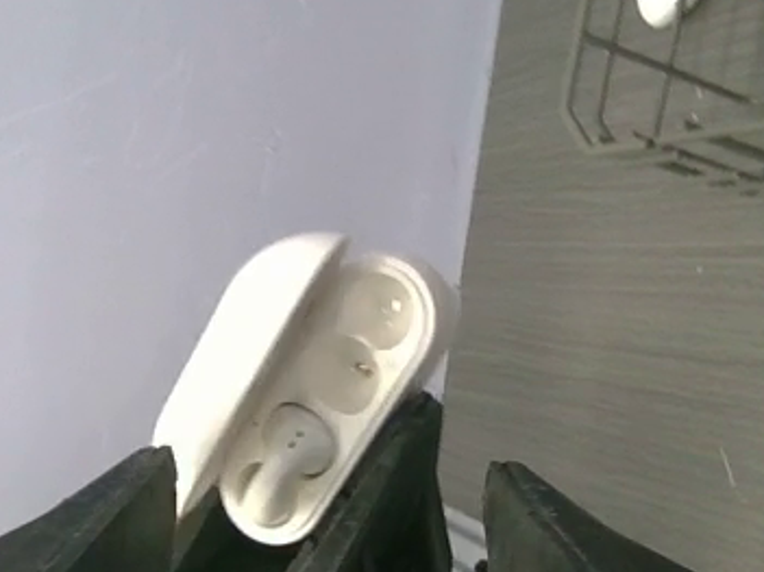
> Could you tell me how far to the left or right the earbud located at (299,440) is from the fingers? Use a full sentence.
Compared with the fingertips, the earbud located at (299,440) sits off to the side by 0.6 cm left.
> Please estimate how far the earbud located at (299,440) lies ahead of the gripper tips along its pointing axis. Use a full sentence.
The fingertips would draw even with the earbud located at (299,440) after a forward move of 1.9 cm.
> 5 cm forward along the gripper axis — would that still leave it short of the charging case located at (331,336)? Write 1 for yes and 0 for no.
0
